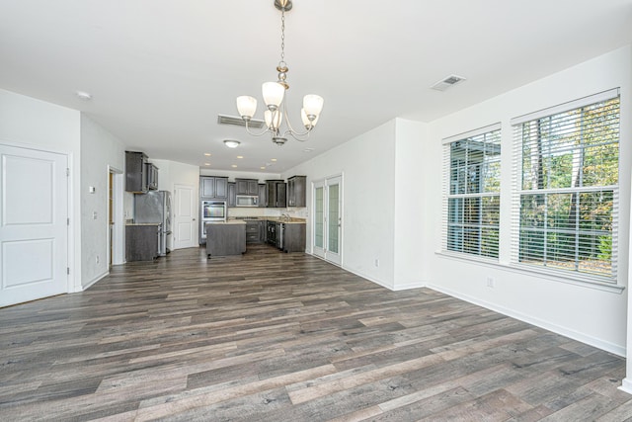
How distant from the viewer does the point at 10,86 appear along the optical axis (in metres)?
3.26

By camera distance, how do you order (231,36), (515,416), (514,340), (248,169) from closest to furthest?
1. (515,416)
2. (231,36)
3. (514,340)
4. (248,169)

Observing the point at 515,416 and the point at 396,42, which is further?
the point at 396,42

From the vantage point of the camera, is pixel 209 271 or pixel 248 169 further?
pixel 248 169

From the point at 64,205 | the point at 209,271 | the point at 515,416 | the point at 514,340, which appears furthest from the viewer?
the point at 209,271

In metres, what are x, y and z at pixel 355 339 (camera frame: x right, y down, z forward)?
(0.38, 1.24, 2.64)

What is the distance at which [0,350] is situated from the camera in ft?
7.82

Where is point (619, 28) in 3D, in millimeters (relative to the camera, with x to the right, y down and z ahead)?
(2393, -1440, 2166)

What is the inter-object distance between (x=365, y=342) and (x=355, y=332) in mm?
216

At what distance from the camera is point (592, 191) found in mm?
2633

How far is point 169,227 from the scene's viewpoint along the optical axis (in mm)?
7535

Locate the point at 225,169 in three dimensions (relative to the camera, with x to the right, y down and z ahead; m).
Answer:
(-3.13, -1.43, 9.51)

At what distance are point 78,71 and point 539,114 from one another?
4.96 m

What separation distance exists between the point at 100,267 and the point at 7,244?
146cm

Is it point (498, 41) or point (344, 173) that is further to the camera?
point (344, 173)

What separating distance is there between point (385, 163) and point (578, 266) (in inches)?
104

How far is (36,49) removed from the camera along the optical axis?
250 centimetres

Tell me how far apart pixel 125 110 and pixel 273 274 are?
3.52 meters

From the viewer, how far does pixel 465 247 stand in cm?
397

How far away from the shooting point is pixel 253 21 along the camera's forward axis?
2.07 metres

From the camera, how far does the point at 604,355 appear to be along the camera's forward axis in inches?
94.3

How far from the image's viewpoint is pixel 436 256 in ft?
14.2

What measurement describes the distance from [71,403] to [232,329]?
1290mm
